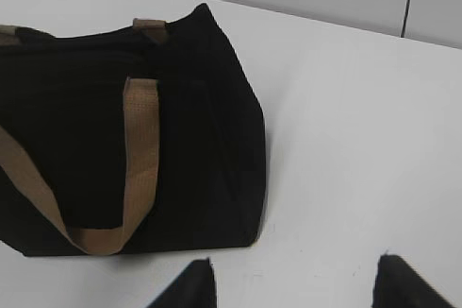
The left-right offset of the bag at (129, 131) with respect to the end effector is 124 mm to the left.
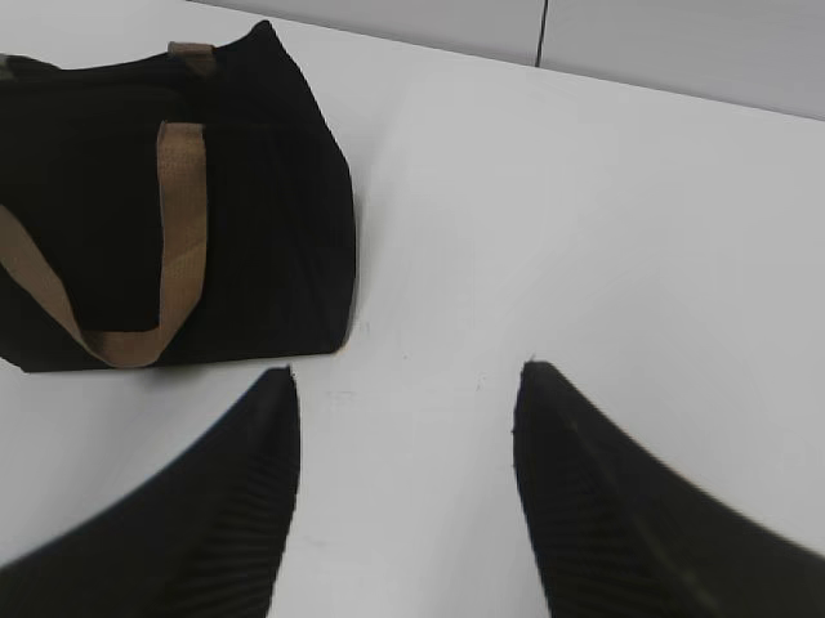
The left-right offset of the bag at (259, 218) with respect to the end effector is 84 mm to the left.
